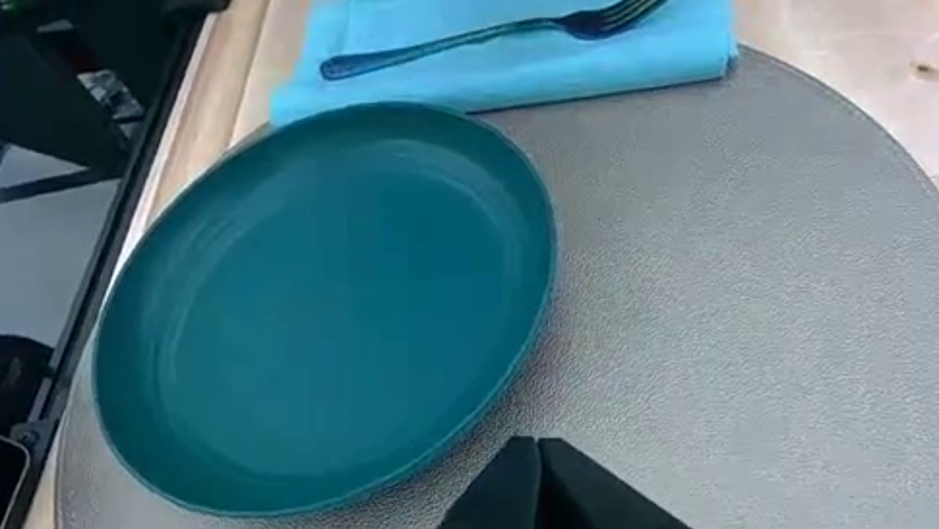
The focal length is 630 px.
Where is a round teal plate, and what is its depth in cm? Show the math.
Pixel: (322, 318)
Edge pixels: (102, 423), (549, 200)
Apparent span = sqrt((549 - 102)**2 + (423 - 200)**2) = 500 px
Real span ~ 19.4 cm
Distance = focal length * real span / apparent span = 630 * 19.4 / 500 = 24.4 cm
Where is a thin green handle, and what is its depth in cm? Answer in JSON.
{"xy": [343, 66], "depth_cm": 35.8}
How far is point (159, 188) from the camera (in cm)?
36.4
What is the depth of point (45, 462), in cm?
28.0
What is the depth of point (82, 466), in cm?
27.2
